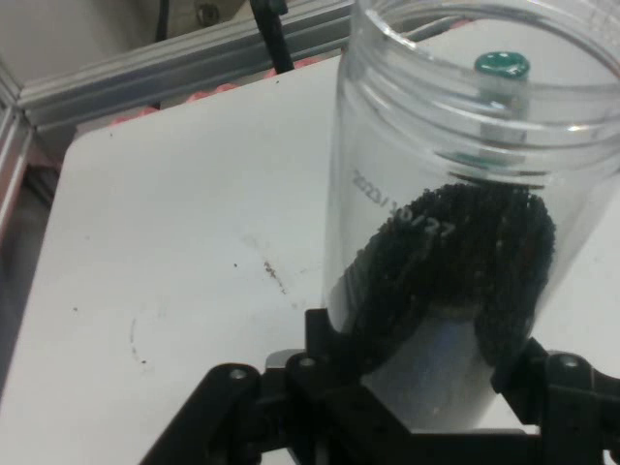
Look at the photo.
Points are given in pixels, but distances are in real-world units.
Going straight from the point at <226, 381> to the point at <156, 255> covers 39.3 centimeters.
Going straight from the point at <126, 48> to the point at <183, 24> covers 50.5 centimeters.
Going straight from the point at <30, 68> to the point at <226, 174> covers 73.6 centimeters.
In this image, the point at <126, 48> is behind the point at <226, 174> by roughly 107.0 centimeters.
Of the point at <183, 24> and the point at <156, 255>, the one in front from the camera's view is the point at <156, 255>.
Looking at the point at <226, 381> and the point at <137, 372>, the one further back is the point at <137, 372>.
